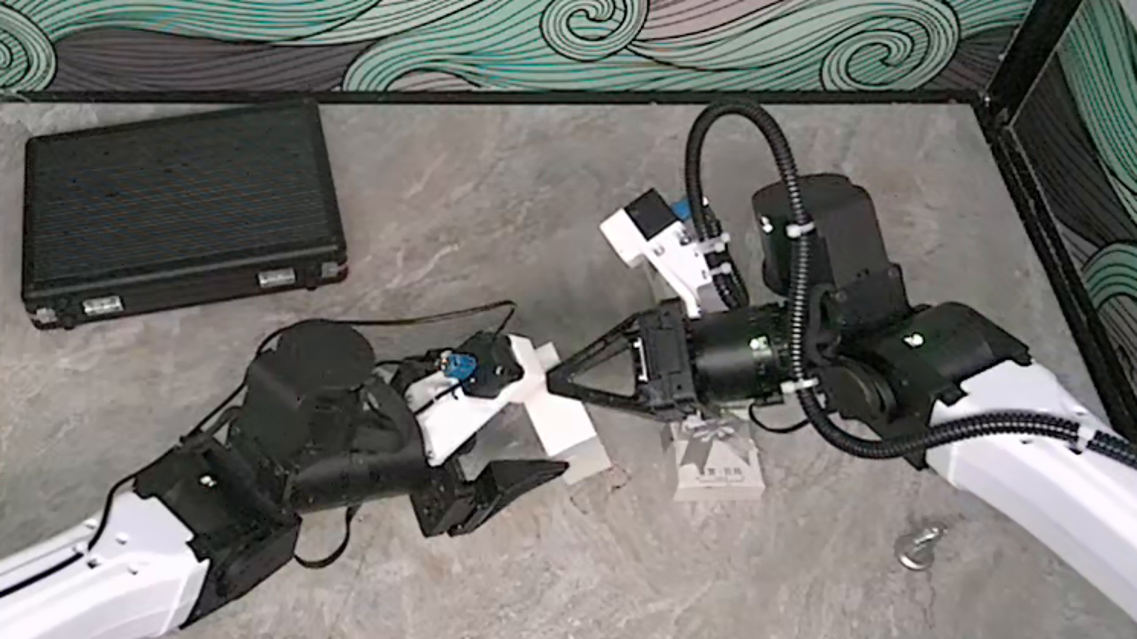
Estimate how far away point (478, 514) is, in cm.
69.6
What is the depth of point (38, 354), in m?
1.03
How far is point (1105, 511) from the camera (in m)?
0.49
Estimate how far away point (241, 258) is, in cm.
102.1
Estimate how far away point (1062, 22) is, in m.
1.17
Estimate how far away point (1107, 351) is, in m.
1.09
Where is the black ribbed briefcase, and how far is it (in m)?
(151, 214), 1.048 m
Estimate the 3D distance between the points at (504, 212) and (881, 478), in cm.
42.7
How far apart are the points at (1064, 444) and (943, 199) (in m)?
0.69
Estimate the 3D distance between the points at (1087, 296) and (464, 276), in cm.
63.5
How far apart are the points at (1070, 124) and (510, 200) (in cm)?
59.5
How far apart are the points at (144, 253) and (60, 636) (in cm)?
54.3
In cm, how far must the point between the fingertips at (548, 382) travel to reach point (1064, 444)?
30.8
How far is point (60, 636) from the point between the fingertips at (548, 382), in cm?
34.6
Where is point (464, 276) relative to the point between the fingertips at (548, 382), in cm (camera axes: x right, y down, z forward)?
-4.3, -4.3, 34.9
